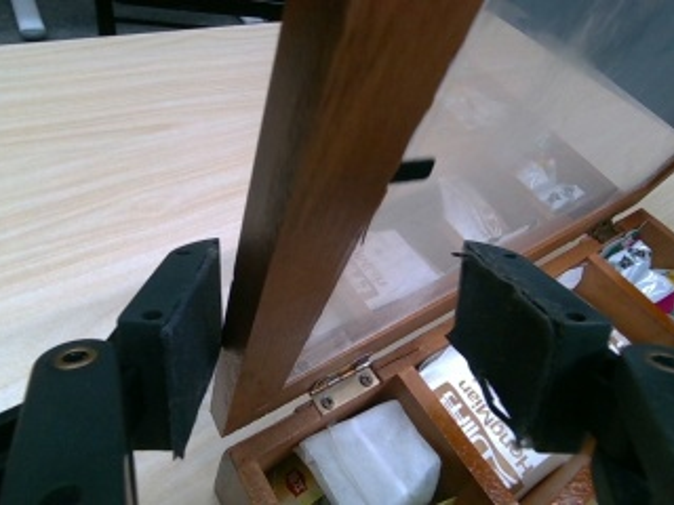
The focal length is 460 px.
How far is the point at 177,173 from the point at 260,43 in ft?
0.594

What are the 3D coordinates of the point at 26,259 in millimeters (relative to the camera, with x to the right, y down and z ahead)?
(-143, 3, 199)

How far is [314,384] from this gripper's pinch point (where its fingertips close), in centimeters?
4.7

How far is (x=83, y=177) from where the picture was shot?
23.9cm

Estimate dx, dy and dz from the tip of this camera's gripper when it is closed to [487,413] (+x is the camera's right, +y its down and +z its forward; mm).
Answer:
(55, 53, 61)

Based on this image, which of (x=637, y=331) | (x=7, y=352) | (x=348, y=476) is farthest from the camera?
(x=637, y=331)

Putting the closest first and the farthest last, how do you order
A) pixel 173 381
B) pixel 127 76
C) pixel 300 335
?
pixel 173 381 → pixel 300 335 → pixel 127 76

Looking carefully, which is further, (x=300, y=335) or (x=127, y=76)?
(x=127, y=76)

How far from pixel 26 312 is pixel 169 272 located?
0.472 feet

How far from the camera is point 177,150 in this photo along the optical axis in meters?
0.272

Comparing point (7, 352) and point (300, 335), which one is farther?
point (7, 352)

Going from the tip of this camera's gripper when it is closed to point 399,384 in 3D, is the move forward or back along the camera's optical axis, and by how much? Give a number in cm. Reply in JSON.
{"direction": "forward", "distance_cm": 4.3}

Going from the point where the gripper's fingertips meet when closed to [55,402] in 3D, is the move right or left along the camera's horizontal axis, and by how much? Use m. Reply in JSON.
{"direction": "left", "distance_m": 0.036}

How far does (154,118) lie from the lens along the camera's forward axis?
0.284 metres

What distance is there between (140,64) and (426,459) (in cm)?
31.5

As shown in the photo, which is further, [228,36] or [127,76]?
[228,36]

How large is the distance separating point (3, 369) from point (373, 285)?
15.7cm

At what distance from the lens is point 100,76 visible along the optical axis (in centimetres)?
29.7

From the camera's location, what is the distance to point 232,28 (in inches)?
15.16

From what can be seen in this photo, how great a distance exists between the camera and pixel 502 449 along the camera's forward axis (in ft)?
0.553

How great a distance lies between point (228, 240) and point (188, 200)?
3.5cm

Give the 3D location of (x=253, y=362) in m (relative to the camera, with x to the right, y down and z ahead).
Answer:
(-0.017, 0.022, 0.092)

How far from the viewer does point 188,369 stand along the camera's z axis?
76mm

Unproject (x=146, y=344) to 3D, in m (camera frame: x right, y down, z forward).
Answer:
(-0.029, 0.014, 0.068)

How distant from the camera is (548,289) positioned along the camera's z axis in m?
0.079

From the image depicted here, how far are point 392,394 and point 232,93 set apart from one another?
25.0 cm

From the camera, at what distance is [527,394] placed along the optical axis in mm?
72
